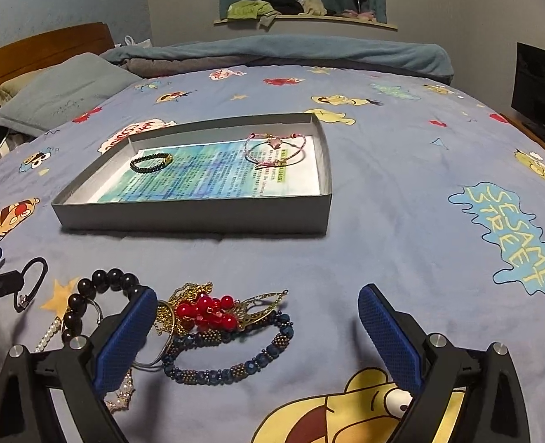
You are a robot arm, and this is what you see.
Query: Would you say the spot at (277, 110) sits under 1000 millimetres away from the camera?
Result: Yes
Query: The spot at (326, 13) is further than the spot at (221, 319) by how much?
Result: 1621 millimetres
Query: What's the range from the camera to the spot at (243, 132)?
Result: 333 millimetres
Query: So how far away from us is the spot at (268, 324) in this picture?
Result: 135 millimetres
